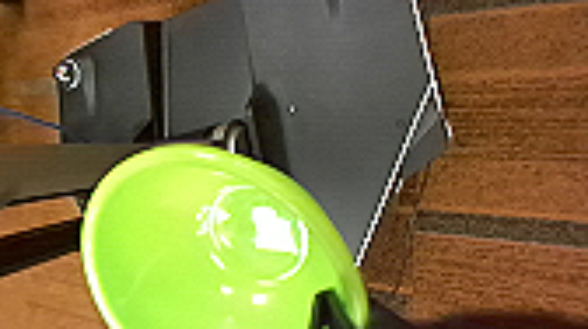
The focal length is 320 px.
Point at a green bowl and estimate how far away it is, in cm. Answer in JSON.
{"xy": [218, 236], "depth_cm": 16.3}
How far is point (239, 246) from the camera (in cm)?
16.4
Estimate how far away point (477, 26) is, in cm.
61.7
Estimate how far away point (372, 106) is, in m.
0.39
